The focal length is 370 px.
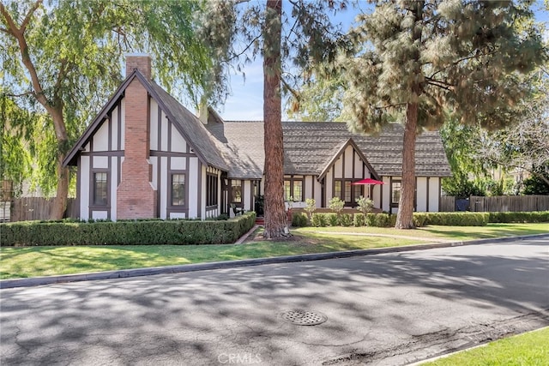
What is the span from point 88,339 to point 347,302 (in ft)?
13.5

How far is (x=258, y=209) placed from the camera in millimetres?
24531

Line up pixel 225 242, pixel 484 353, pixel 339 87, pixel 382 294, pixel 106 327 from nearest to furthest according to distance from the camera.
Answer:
1. pixel 484 353
2. pixel 106 327
3. pixel 382 294
4. pixel 225 242
5. pixel 339 87

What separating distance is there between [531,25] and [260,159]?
17.8 m

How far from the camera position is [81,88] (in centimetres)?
1991

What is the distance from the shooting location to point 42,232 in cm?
1405

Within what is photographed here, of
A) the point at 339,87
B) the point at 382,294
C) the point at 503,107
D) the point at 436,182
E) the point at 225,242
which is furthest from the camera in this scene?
the point at 339,87

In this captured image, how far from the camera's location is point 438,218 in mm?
23078

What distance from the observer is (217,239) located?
14.4 m

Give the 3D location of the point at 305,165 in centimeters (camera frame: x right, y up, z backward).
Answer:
(219, 120, -2620)

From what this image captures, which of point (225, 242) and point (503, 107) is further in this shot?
point (503, 107)

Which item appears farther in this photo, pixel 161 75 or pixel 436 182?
pixel 436 182

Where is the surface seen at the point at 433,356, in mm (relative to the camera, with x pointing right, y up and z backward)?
(1948, -2121, -4590)

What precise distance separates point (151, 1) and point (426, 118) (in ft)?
51.2

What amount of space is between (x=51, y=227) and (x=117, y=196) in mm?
3057

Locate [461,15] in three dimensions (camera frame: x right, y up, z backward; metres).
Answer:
(7.75, 6.91, -15.50)

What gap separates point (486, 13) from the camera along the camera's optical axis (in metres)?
15.7

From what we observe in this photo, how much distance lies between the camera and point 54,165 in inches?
792

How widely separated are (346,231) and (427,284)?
1072 cm

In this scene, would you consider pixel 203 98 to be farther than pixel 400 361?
Yes

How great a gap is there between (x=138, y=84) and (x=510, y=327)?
15920mm

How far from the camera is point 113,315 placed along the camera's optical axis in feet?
19.1

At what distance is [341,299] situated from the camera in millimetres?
6797
